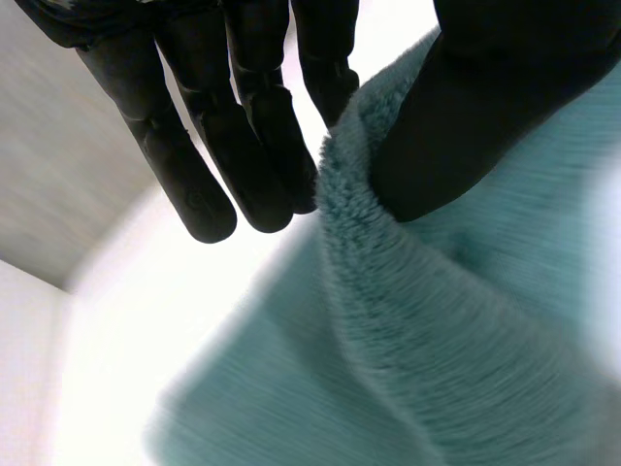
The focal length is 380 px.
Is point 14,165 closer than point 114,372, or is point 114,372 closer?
point 114,372

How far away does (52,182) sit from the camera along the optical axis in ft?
1.836

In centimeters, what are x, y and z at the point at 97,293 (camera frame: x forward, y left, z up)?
(50.4, 28.5, -7.7)

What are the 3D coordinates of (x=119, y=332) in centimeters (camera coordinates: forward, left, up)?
(41.4, 20.9, -10.5)

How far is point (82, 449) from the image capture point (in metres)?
0.318

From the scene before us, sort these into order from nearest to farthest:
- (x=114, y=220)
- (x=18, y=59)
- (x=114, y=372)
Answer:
(x=114, y=372), (x=18, y=59), (x=114, y=220)

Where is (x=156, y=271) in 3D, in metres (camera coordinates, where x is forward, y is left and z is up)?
(0.459, 0.187, -0.042)

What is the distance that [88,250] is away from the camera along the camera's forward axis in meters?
0.615

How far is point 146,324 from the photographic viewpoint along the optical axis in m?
0.402

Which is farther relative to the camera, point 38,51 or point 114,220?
point 114,220

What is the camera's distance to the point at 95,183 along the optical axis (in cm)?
58.6

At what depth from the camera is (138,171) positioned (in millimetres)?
608

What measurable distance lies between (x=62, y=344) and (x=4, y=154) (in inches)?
10.94

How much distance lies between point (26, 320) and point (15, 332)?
0.101 feet

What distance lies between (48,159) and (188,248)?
28.2 centimetres

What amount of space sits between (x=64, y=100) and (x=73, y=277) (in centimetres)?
26.2

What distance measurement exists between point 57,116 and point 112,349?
0.351 meters

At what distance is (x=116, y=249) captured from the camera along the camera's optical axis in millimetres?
554

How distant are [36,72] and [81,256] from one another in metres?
0.275

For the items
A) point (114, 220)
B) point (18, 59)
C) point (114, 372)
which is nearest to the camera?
point (114, 372)

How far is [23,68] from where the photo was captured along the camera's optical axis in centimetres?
49.8

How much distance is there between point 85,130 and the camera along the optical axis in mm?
555

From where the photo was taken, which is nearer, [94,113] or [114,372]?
[114,372]
